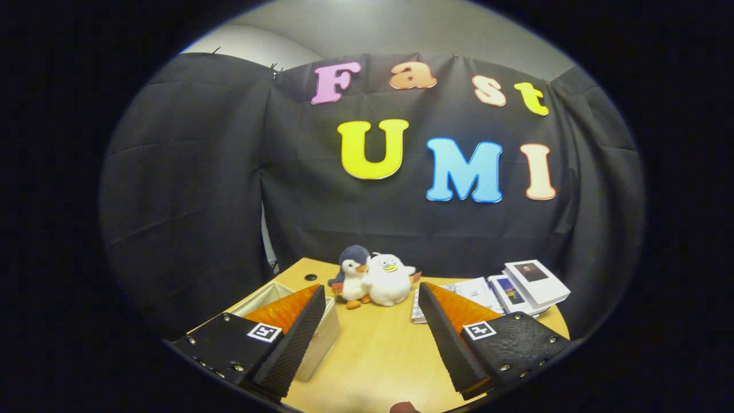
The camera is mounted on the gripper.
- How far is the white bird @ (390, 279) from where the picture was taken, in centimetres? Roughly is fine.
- Depth: 56 centimetres.
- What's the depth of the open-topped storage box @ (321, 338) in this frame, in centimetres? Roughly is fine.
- I'd say 33 centimetres.
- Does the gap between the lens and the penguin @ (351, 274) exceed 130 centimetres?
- nope
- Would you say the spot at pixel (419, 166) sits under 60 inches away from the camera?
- yep
